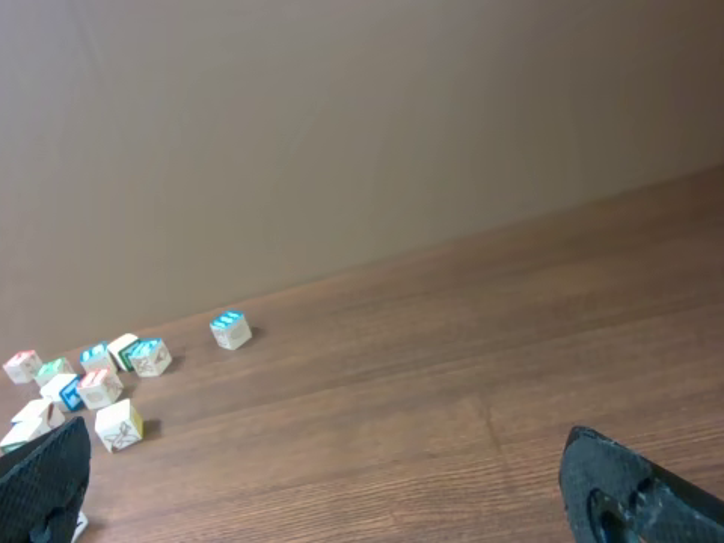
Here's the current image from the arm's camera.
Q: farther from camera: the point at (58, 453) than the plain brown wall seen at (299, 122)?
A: No.
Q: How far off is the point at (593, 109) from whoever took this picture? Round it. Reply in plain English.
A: The depth is 58 cm.
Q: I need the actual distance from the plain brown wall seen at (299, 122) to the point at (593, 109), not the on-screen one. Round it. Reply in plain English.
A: I get 34 cm.
